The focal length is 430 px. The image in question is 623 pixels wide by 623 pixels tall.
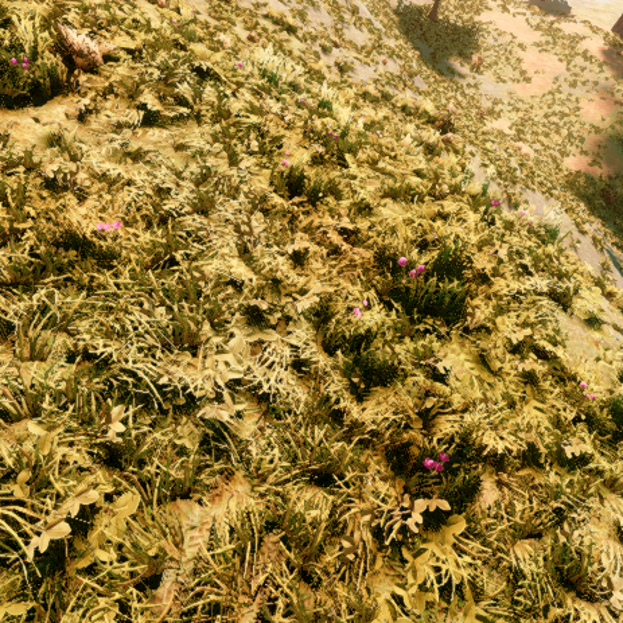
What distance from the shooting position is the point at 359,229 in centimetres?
289

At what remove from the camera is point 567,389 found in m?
2.75

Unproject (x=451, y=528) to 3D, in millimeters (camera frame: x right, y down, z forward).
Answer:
(629, 959, 2026)

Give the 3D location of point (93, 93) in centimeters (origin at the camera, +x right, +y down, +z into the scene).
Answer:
(-138, -138, 261)

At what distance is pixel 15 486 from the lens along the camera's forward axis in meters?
1.45

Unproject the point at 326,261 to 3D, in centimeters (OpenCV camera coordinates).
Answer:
(9, -32, 261)

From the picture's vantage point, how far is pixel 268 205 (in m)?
2.81

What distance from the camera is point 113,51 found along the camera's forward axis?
10.3ft

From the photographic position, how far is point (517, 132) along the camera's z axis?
21.7 m

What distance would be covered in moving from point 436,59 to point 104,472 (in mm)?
27868

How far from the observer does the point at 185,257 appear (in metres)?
2.20

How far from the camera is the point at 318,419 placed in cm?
204

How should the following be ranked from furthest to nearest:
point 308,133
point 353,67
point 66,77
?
1. point 353,67
2. point 308,133
3. point 66,77

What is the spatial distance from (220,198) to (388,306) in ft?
4.07

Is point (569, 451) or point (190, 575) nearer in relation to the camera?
point (190, 575)

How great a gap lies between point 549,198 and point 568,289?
12.4 metres

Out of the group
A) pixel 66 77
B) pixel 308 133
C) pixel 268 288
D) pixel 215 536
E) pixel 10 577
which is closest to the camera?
pixel 10 577

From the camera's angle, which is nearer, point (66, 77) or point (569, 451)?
point (569, 451)

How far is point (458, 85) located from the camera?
22.6 m

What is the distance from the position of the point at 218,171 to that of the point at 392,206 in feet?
4.59

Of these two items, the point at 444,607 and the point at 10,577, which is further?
the point at 444,607

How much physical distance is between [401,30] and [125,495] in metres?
29.1

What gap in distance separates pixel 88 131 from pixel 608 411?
12.0 ft
